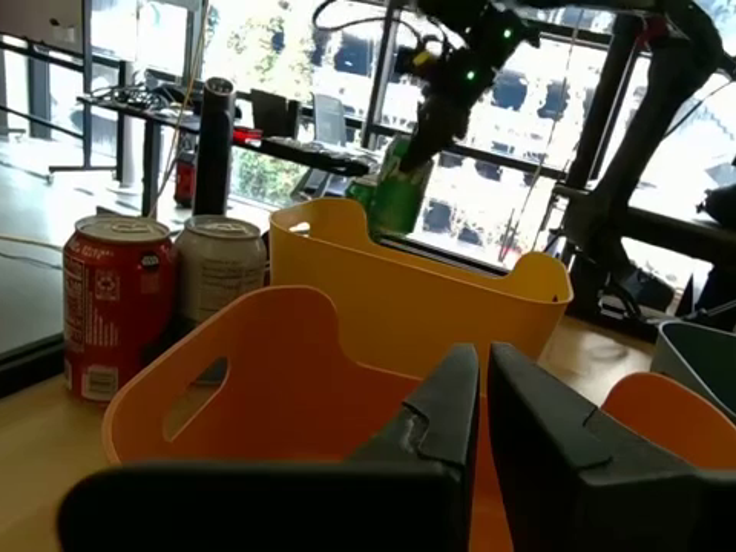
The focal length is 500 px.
lens-to-spot at 86,253 distance (cm) = 32.6
farther object (the spot at 635,367 | the spot at 138,175) = spot at 138,175
camera range to the spot at 477,299 (cm) = 40.0
